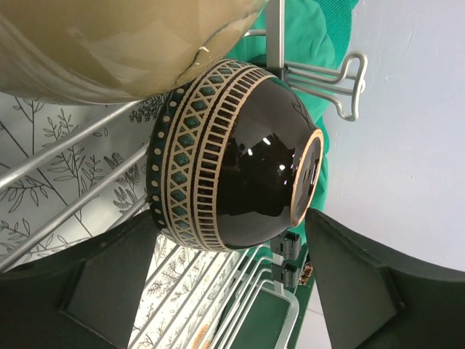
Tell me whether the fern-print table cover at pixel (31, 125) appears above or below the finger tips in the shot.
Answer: above
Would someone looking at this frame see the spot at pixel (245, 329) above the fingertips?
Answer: no
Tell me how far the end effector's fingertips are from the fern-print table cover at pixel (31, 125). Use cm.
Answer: 9.9
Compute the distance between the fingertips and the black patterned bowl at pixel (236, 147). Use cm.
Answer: 4.9
